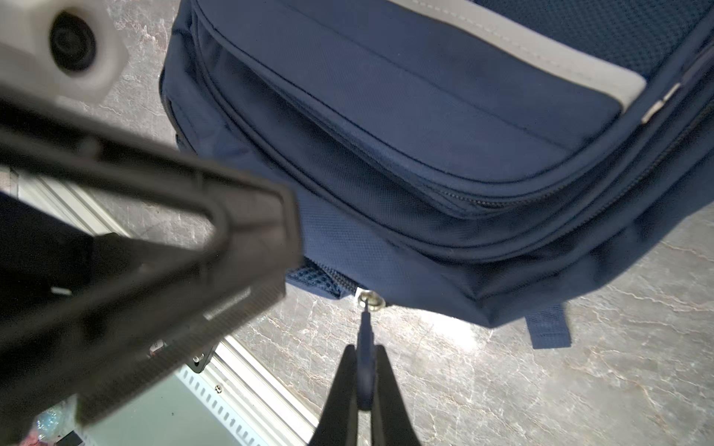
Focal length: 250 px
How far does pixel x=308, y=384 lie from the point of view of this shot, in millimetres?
About 279 mm
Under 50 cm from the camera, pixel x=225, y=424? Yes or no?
Yes
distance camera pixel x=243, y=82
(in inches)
About 6 in
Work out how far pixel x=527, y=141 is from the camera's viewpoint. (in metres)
About 0.10 m
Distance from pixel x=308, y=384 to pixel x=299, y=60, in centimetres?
About 29 cm
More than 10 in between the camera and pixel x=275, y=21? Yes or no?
No
